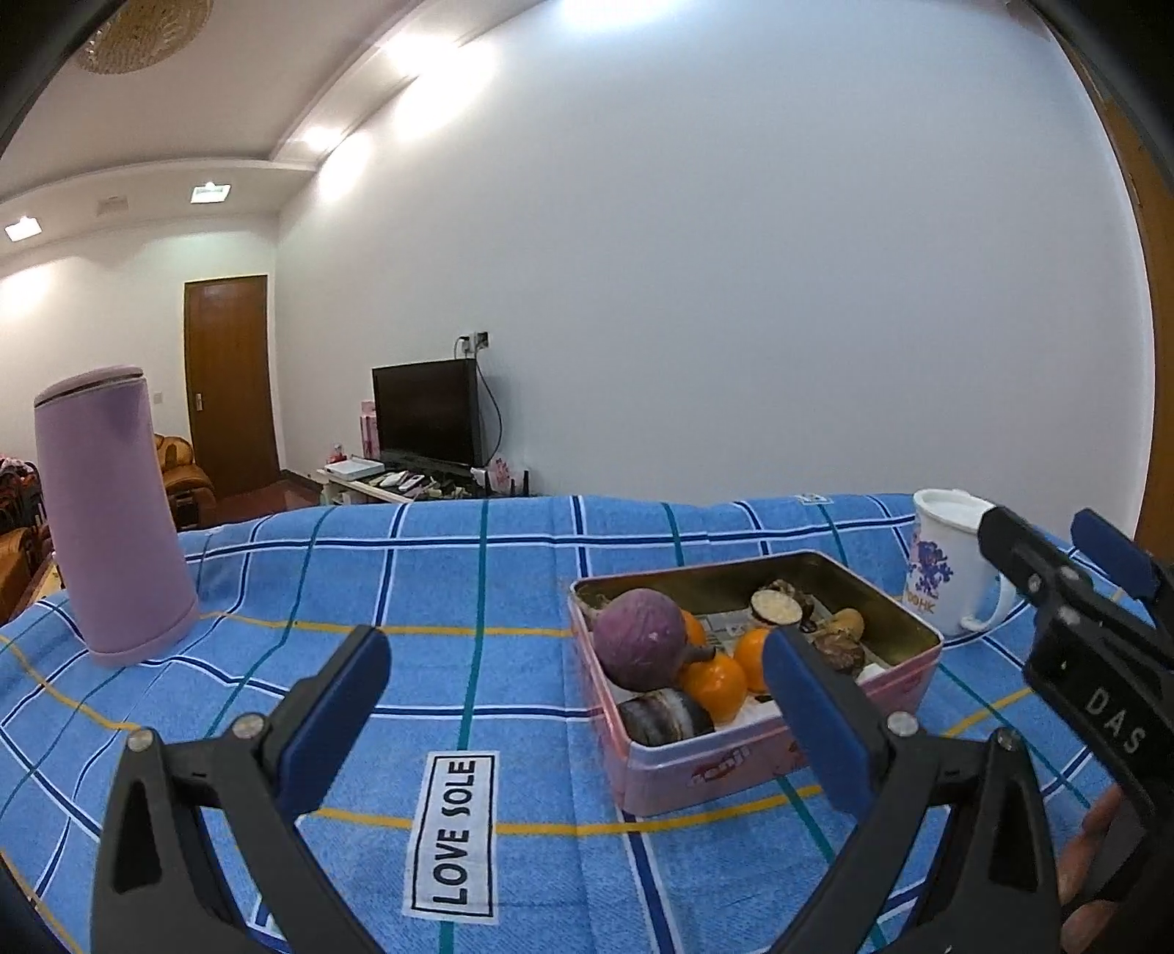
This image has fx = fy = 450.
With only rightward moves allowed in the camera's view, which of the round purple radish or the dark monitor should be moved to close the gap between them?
the dark monitor
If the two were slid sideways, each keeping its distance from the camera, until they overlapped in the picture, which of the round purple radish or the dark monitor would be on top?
the round purple radish
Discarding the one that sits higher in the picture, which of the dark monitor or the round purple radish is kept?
the round purple radish
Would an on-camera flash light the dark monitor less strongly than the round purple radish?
yes
